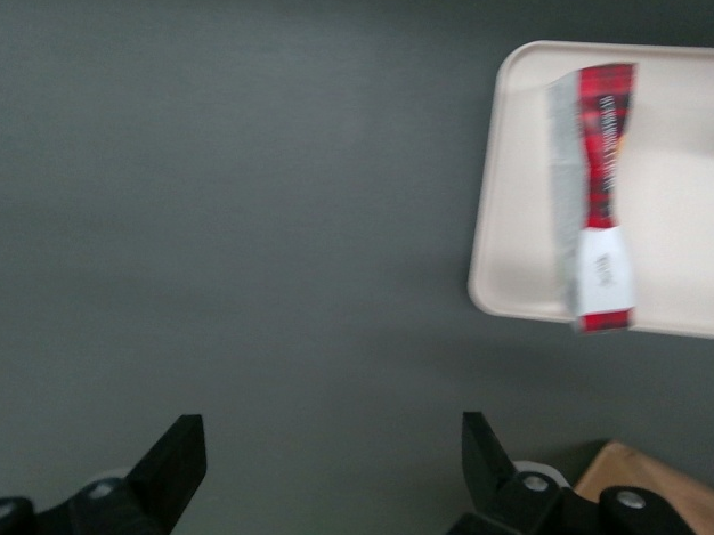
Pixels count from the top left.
**Question:** dist the point at column 381, row 152 to the point at column 236, row 220 in cm? Leave out the unit.
**Answer:** 17.4

**Question:** Give the depth of the point at column 116, row 134 relative to the camera. In cm, please. Leave out the unit.
**Answer:** 48.1

**Question:** The point at column 329, row 485 — depth in cm? Leave out the unit.
**Answer:** 55.5

**Question:** quick check: the point at column 381, row 152 or the point at column 197, row 391 closer to cam?
**Answer:** point at column 381, row 152

**Question:** Check whether the distance from the camera to the point at column 457, row 245 is below 100 cm.
**Answer:** yes

**Question:** Quick one: depth of the point at column 236, row 220 in cm? Leave out the unit.
**Answer:** 48.7

